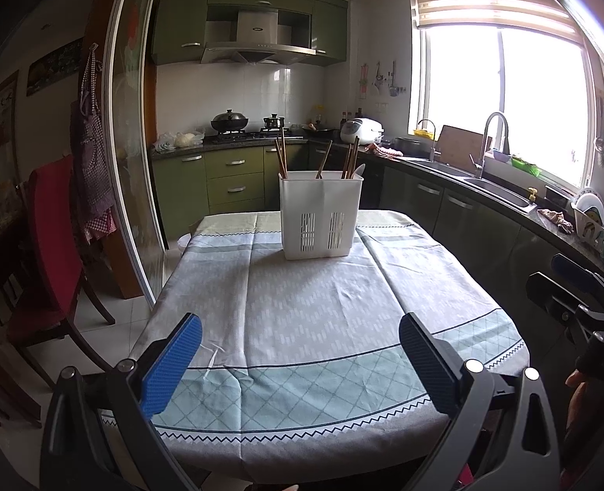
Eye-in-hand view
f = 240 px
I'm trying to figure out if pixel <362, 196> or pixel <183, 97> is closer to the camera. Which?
pixel <362, 196>

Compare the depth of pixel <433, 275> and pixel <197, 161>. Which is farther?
pixel <197, 161>

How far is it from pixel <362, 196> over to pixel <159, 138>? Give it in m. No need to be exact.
1.6 m

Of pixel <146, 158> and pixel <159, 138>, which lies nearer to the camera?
pixel <146, 158>

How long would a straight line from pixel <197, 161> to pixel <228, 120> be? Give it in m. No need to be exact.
0.4 m

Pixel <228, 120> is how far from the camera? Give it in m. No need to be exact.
1.7 m

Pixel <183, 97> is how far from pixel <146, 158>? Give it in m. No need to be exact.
0.8 m

